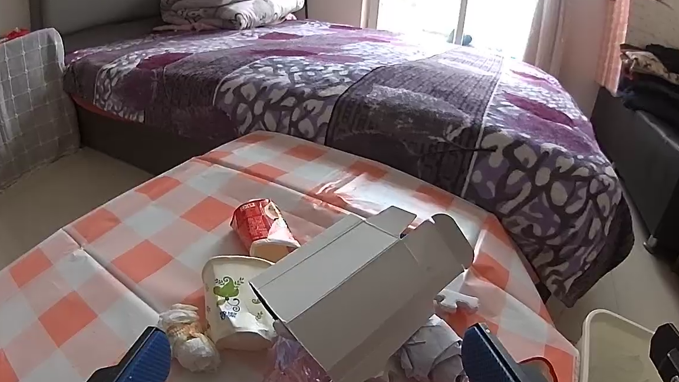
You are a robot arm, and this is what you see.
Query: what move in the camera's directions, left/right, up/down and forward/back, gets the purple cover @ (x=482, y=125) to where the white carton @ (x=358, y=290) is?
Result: Left: 9.8 inches, then down: 8.5 inches, then back: 12.0 inches.
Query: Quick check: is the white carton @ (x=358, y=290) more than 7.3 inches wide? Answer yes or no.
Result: No.
